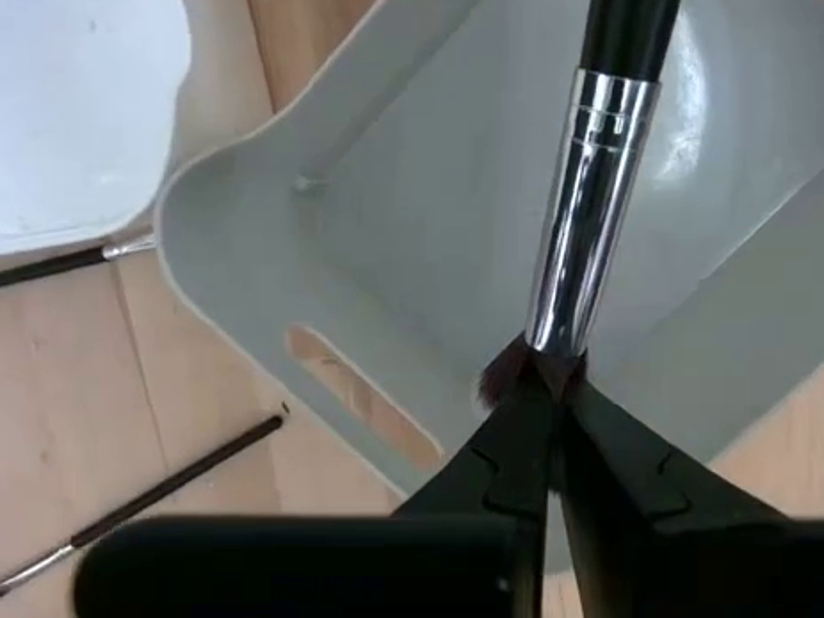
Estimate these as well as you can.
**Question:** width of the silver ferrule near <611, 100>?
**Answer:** 1.2 cm

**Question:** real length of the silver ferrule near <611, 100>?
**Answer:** 4.6 cm

